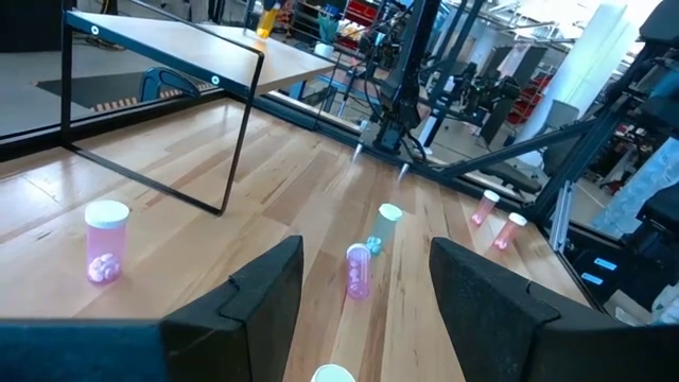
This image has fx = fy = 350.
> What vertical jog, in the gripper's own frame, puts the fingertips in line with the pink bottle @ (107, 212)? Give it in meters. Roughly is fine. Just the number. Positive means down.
0.04
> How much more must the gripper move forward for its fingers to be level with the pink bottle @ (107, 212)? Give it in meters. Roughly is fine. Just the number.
0.12
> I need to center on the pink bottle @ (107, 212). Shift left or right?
left
